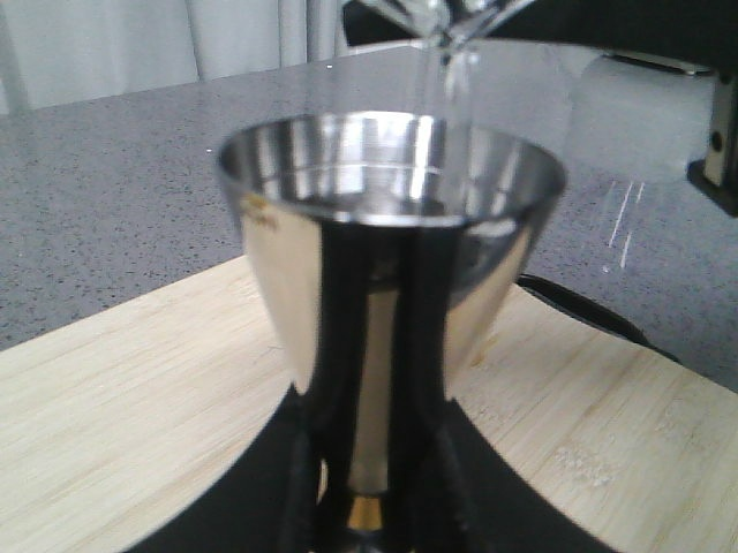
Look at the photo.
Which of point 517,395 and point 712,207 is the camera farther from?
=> Point 712,207
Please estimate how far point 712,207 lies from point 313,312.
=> Roughly 0.467 metres
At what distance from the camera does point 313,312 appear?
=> Roughly 0.073 metres
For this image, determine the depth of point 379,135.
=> Roughly 0.103 metres
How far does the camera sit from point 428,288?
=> Roughly 0.069 metres
